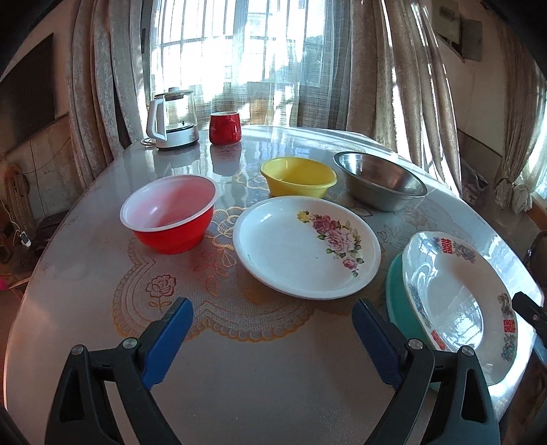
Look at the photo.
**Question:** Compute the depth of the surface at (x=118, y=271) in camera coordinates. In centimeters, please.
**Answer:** 18.5 cm

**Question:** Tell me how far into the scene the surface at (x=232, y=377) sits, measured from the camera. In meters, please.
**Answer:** 0.124 m

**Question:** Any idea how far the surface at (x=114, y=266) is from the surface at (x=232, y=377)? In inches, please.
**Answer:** 7.0 in

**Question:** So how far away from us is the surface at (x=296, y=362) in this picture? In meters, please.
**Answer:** 0.136 m

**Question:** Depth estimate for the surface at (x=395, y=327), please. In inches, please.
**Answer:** 3.0 in

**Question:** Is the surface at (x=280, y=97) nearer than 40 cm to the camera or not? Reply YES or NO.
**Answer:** NO

